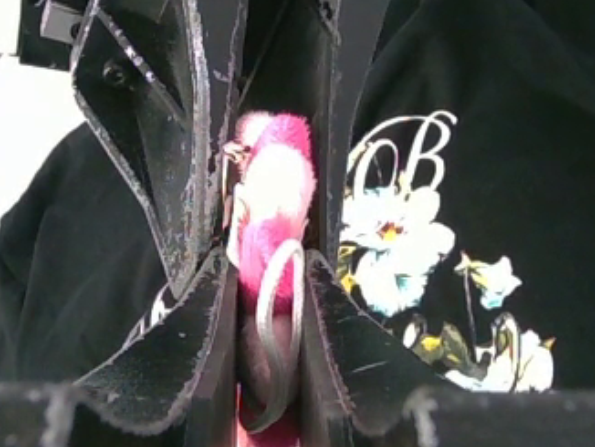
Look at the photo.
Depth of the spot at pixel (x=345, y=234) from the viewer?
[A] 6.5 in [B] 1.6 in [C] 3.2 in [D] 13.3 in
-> D
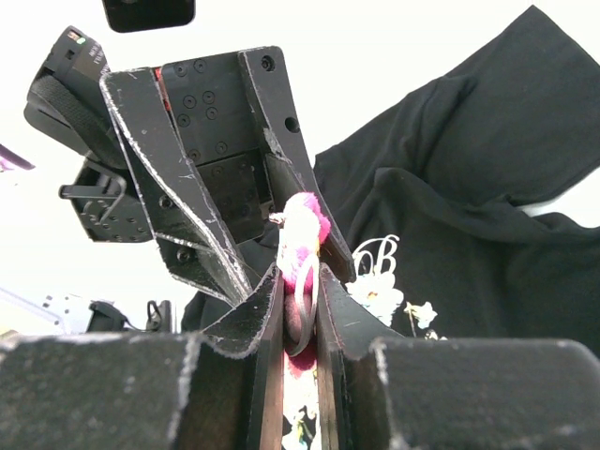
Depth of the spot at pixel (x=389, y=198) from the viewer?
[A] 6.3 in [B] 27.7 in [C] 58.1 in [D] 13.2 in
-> D
